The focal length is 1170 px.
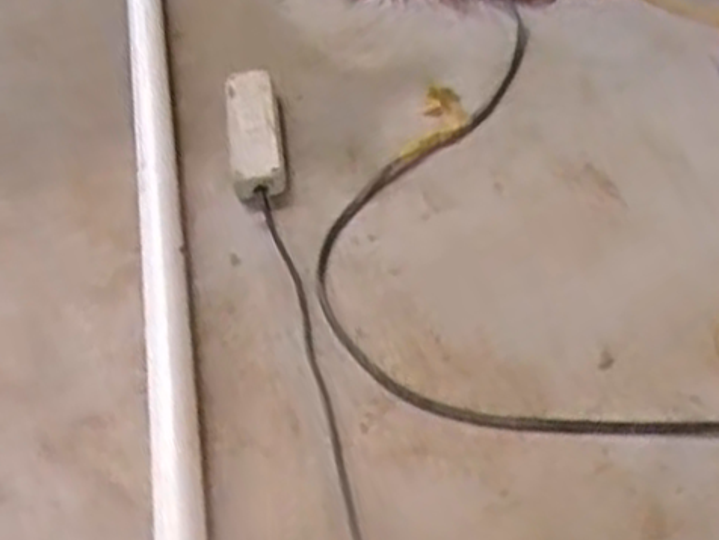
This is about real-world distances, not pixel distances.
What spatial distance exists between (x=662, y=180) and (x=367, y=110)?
0.856 ft

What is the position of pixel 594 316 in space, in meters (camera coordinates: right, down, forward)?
(0.168, 0.033, 0.830)

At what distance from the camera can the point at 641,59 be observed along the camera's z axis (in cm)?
103.6

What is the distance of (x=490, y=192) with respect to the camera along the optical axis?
0.94m

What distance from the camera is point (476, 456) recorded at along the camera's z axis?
30.02 inches

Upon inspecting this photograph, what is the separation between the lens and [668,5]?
1.09 m

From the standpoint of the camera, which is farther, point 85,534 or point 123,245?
point 123,245

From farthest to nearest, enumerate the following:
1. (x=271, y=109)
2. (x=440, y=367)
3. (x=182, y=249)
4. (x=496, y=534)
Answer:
(x=271, y=109)
(x=182, y=249)
(x=440, y=367)
(x=496, y=534)

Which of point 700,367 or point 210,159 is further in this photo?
point 210,159

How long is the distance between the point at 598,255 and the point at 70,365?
1.314ft

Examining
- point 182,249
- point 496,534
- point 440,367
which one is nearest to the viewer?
point 496,534

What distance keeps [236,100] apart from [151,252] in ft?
0.61

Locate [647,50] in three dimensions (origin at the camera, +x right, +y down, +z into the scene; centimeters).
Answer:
(25.8, -19.7, 104.3)

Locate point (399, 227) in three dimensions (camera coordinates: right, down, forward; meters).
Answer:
(0.032, -0.034, 0.921)

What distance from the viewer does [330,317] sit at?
0.86 meters

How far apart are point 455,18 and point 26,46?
444 millimetres

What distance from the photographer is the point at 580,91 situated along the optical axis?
102.1 cm

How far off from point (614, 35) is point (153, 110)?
42.2 cm

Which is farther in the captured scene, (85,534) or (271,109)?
(271,109)

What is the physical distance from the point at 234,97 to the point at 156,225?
0.533 feet

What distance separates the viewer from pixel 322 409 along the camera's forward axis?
78.7 centimetres

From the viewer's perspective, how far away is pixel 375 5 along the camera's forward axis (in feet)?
3.76

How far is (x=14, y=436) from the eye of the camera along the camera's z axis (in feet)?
2.61
